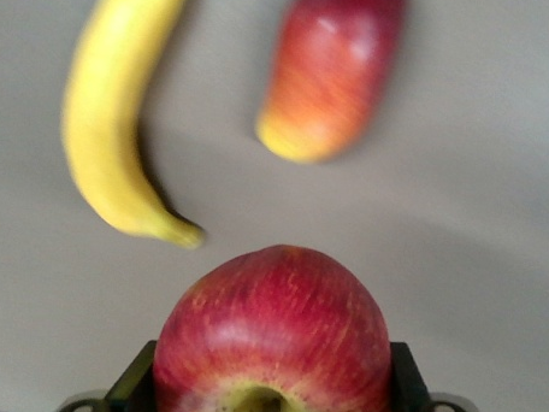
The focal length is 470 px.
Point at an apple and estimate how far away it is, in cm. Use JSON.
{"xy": [271, 365], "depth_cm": 11.9}
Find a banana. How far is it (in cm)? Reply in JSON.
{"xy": [135, 13], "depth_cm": 26.7}
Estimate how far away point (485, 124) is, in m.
0.296
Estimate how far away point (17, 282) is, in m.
0.368
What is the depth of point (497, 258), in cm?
31.7
